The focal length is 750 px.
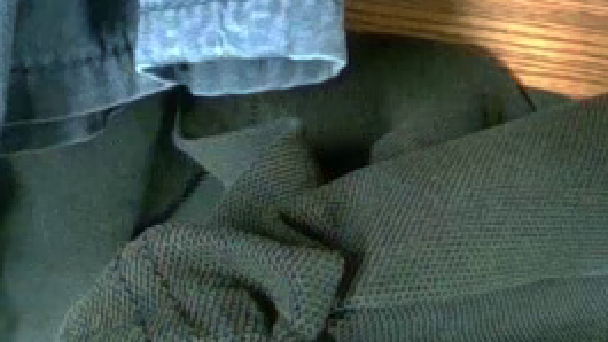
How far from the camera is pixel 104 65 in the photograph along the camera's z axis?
0.142 metres

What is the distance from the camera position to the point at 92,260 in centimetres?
18.6

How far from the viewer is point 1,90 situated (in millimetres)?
121

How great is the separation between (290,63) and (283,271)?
0.043m

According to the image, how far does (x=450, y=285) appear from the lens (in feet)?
0.460

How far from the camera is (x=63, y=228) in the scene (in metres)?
0.184

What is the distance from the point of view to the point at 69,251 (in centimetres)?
18.5

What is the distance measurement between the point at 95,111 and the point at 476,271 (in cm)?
7.9

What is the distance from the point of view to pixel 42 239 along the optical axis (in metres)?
0.184

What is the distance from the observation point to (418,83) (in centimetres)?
19.5

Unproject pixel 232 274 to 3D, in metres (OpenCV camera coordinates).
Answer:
(-0.010, 0.015, 0.108)

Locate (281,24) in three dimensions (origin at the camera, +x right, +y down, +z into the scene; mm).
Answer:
(-4, -23, 115)

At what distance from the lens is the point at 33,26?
5.16 inches

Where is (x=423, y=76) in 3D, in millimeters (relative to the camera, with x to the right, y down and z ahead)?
(31, -25, 196)

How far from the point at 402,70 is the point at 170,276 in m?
0.107

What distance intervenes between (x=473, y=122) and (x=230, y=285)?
0.341 ft
